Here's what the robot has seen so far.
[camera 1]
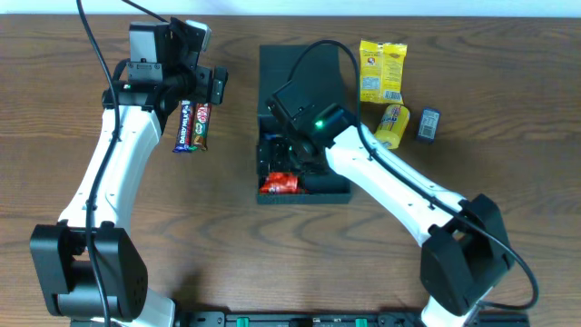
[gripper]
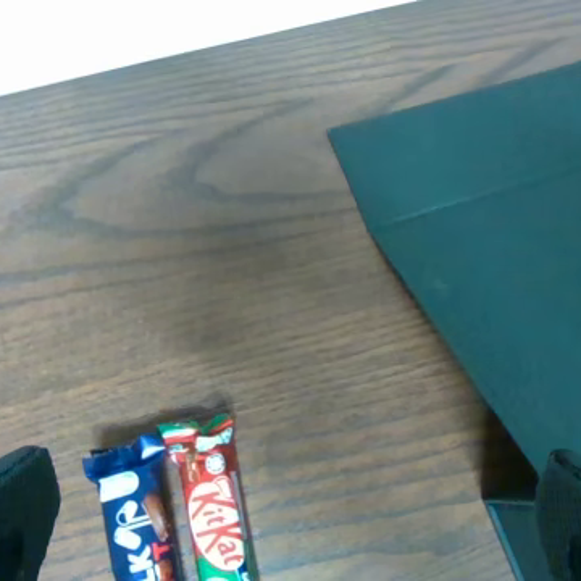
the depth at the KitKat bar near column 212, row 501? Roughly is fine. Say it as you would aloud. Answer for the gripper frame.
twenty-five centimetres

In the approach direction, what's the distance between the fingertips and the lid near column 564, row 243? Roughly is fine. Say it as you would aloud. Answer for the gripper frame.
twenty-one centimetres

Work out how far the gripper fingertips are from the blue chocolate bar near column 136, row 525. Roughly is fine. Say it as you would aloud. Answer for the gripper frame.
eighteen centimetres

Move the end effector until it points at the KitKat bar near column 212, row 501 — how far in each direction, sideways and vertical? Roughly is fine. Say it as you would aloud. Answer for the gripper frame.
four centimetres to the left, thirteen centimetres down

